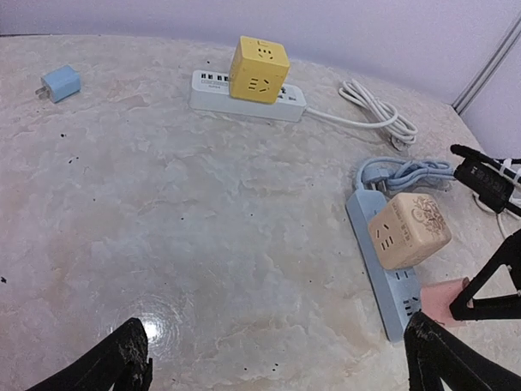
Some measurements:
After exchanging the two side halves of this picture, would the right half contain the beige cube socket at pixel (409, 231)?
no
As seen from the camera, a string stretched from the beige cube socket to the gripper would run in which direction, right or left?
left
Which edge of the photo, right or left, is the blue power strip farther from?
left
